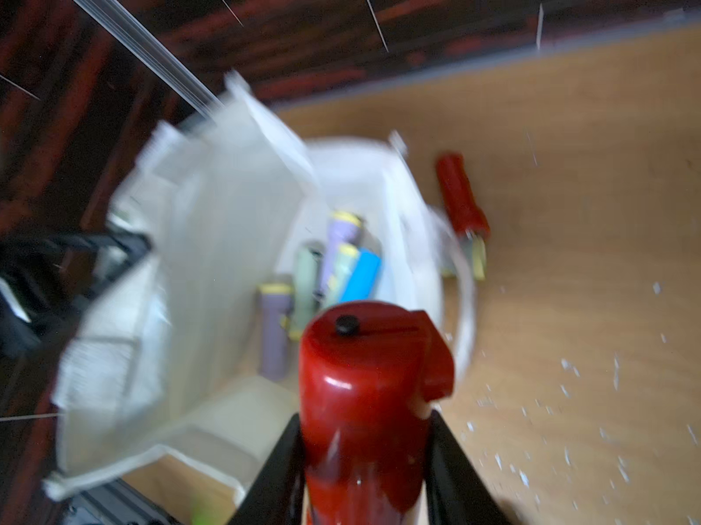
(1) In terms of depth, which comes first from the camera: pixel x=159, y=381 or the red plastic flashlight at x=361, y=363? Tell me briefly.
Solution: The red plastic flashlight at x=361, y=363.
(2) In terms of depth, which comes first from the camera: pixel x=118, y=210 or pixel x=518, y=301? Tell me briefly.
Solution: Pixel x=118, y=210.
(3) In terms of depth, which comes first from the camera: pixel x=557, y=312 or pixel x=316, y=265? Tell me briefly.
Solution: Pixel x=557, y=312.
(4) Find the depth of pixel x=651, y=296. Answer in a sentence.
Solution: Pixel x=651, y=296 sits about 28.8cm away.
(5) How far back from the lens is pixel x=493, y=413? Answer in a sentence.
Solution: The camera is 31.4cm from pixel x=493, y=413.
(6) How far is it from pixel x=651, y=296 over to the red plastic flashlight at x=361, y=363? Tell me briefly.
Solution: 37.1cm or so.
